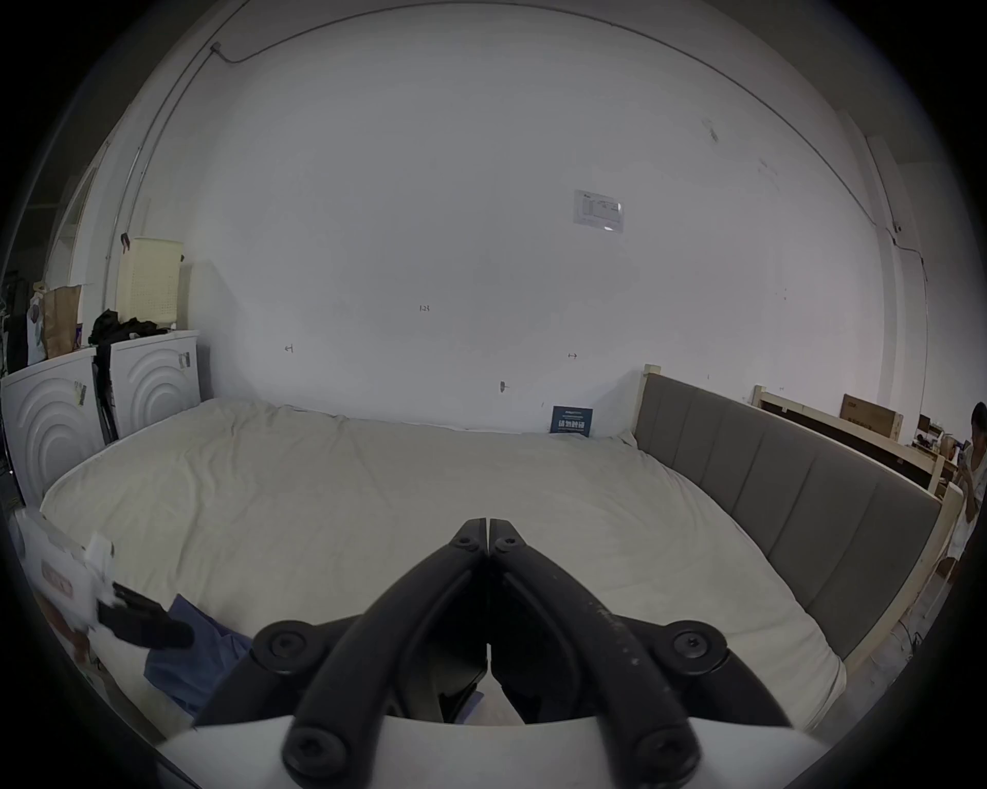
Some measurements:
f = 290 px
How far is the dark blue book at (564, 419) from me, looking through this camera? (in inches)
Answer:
About 47.9 inches.
